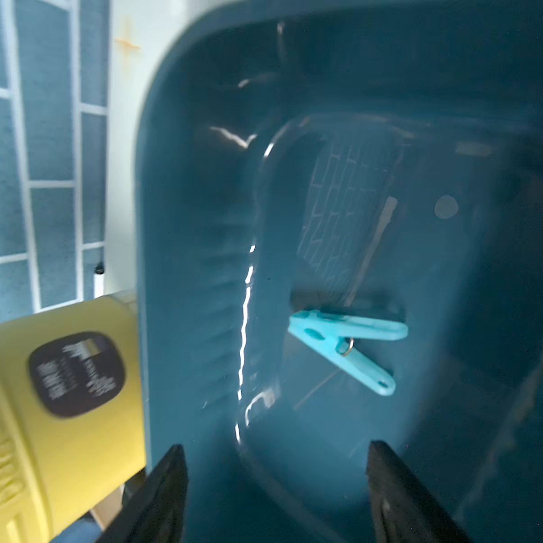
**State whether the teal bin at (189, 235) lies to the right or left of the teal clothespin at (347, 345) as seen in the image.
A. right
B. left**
B

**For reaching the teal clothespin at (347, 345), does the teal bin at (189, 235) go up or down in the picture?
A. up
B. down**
B

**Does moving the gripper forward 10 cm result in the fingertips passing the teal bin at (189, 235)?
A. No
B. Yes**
B

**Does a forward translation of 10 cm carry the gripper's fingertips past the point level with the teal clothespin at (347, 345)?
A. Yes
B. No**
A

